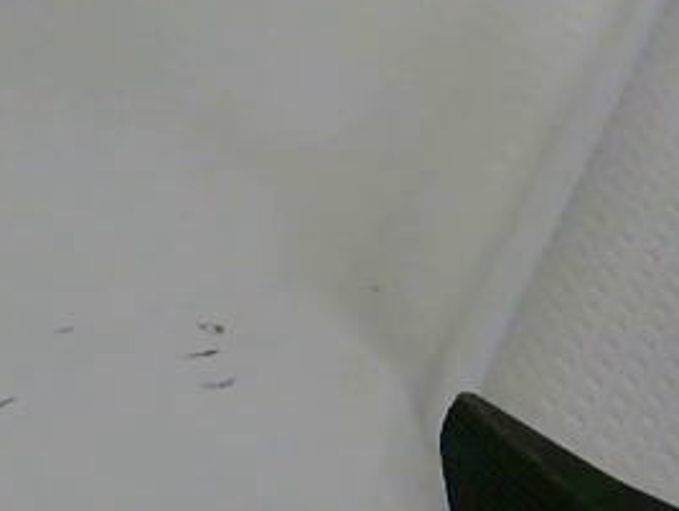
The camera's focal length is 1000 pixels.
> At what distance from the camera does the spot at [275, 105] appear?
42.5cm.
> how far the spot at [275, 105] from the spot at [11, 250]
12.7cm.
> Looking at this photo, would you say the spot at [44, 199] is nearer to the camera than the spot at [639, 425]?
Yep.
> Taking 18cm as the threshold, is the spot at [47, 443] beyond it from the camera?
Yep.
